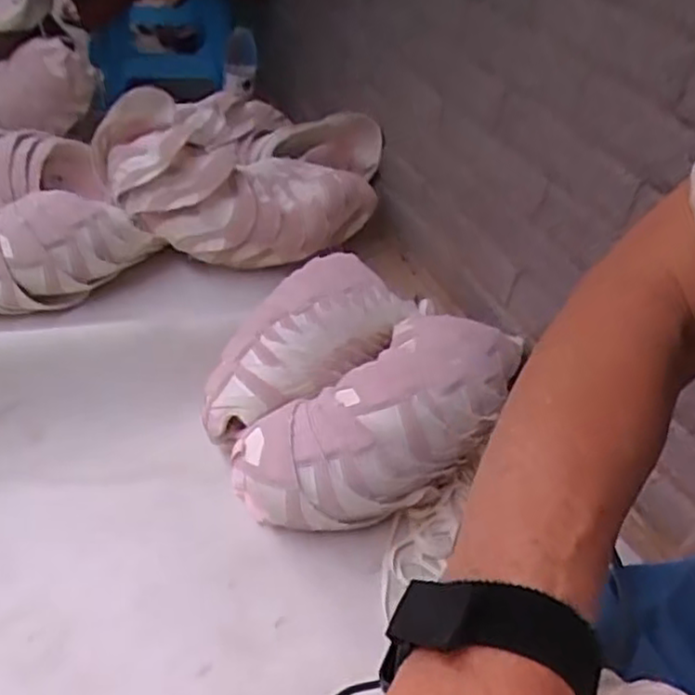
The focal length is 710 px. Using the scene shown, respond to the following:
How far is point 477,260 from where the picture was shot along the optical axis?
42.12 inches

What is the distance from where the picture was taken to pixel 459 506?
0.82 meters

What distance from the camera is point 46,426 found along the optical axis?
81.0 centimetres

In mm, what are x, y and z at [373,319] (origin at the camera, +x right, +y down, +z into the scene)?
(31, -34, 853)

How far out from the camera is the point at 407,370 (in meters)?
0.75

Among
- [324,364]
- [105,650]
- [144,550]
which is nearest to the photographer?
[105,650]

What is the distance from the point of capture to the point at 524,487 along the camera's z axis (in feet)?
0.79

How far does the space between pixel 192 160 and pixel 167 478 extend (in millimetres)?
533

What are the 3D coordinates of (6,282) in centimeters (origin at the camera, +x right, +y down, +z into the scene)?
(-45.9, -8.7, 95.1)

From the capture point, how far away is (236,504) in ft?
2.56

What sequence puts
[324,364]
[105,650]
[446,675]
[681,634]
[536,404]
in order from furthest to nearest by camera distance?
[324,364], [105,650], [681,634], [536,404], [446,675]

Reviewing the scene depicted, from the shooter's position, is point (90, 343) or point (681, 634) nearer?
point (681, 634)

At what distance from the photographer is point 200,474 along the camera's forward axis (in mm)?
815

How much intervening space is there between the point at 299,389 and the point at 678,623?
520 millimetres

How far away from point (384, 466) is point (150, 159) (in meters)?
0.61

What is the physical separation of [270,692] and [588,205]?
0.64 m

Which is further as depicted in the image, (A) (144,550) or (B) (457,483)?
(B) (457,483)

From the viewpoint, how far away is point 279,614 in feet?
2.28

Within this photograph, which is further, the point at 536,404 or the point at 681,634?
the point at 681,634

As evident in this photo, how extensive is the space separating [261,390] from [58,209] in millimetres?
455

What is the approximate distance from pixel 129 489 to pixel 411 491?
0.32m

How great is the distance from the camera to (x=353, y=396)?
722mm

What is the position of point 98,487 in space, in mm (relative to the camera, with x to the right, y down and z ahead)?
(-281, 157, 796)
